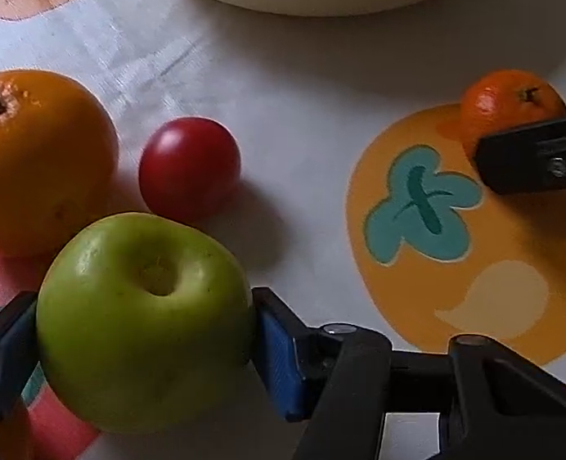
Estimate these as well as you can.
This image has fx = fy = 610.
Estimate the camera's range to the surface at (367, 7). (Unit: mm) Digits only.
217
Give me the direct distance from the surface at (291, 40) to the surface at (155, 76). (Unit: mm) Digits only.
56
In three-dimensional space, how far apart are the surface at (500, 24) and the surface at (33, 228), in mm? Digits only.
198
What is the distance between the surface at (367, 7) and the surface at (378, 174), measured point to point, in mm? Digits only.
66
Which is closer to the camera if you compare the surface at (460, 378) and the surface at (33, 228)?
surface at (460, 378)
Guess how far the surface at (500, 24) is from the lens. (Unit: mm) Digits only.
235
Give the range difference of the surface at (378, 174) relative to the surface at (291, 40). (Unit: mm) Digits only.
-34
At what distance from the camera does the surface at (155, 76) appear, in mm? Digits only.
227
